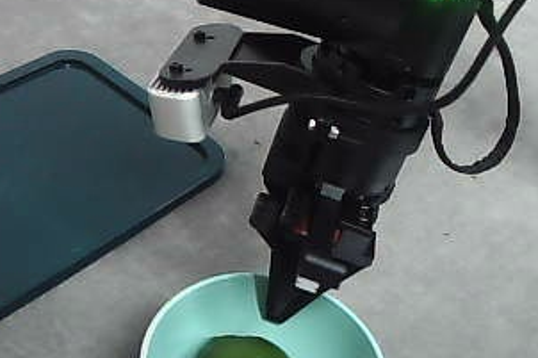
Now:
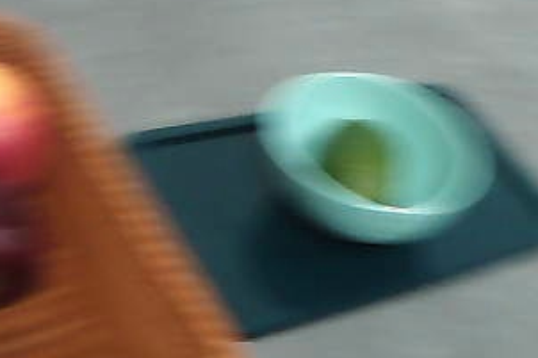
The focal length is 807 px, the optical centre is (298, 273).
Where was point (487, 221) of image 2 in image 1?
[151, 174]
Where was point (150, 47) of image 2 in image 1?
out of view
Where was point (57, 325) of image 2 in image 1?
out of view
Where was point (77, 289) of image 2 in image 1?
out of view
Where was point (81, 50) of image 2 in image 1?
out of view
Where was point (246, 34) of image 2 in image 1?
out of view
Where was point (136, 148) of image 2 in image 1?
out of view
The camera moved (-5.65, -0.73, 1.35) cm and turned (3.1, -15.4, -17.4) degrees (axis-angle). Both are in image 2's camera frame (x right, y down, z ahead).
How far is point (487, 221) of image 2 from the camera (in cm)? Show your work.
In image 1: (151, 174)
Lens distortion: small
Corrected for the turn = (151, 174) rotated by (-3.1, 15.4, 17.4) degrees = (396, 212)
Shift in x = 396 - 487 = -91 px
Pixels from centre = 396 - 298 = 98 px
Depth = (focal length * move right - pixels from centre * move ahead) / shift = (807 * (-5.65) - 98 * 1.35) / (-91) = (-4559.55 - 132.3) / (-91) = -4691.85 / (-91) = 51.6 cm
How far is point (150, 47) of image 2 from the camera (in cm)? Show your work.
In image 1: out of view, so can't triangulate
Depth: about 57.7 cm
